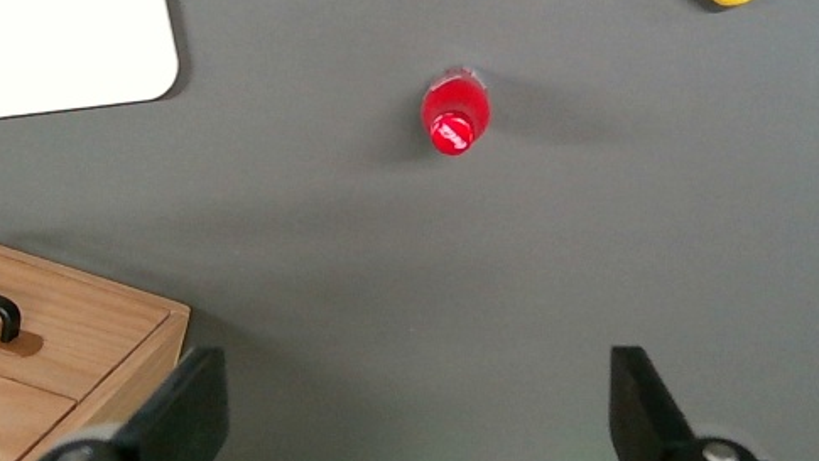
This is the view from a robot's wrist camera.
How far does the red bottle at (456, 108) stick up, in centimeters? 14.9 centimeters
